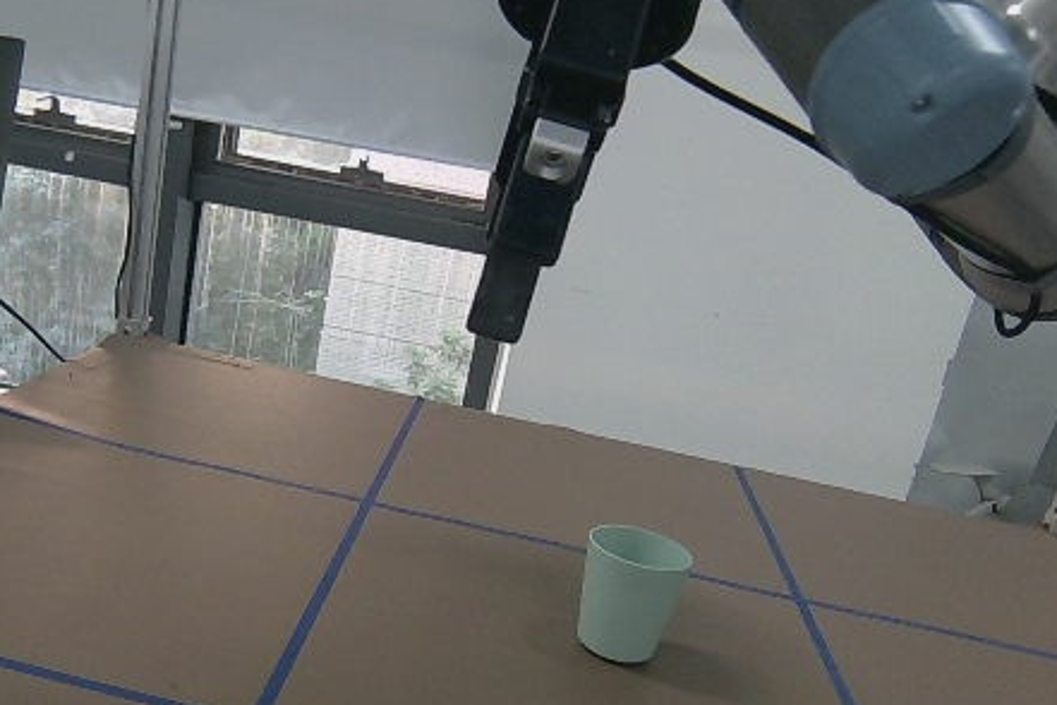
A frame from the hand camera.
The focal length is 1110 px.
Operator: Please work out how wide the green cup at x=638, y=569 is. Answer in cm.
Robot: about 6.6 centimetres
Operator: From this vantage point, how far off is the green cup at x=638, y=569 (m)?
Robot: about 0.791 metres
